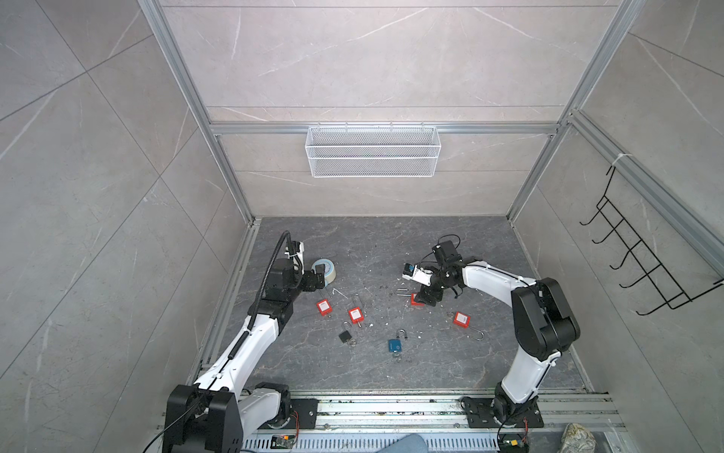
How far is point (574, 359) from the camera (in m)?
0.895
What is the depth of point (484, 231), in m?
1.195
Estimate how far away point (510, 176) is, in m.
1.118
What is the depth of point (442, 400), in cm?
78.8
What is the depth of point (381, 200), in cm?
121.1
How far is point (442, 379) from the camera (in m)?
0.812
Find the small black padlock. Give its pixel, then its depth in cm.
(345, 336), 89.3 cm
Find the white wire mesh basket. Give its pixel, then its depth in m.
(417, 151), 0.919 m
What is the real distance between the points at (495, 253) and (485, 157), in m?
0.382
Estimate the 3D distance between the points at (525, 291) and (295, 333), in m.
0.691
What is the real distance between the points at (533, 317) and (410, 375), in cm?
45.2
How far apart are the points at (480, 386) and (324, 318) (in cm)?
51.9
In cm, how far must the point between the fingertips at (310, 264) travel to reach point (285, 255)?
13.4
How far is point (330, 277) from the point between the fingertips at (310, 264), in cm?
14.7
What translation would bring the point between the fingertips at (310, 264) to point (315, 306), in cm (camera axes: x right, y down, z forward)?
-0.5, 15.3, 9.9
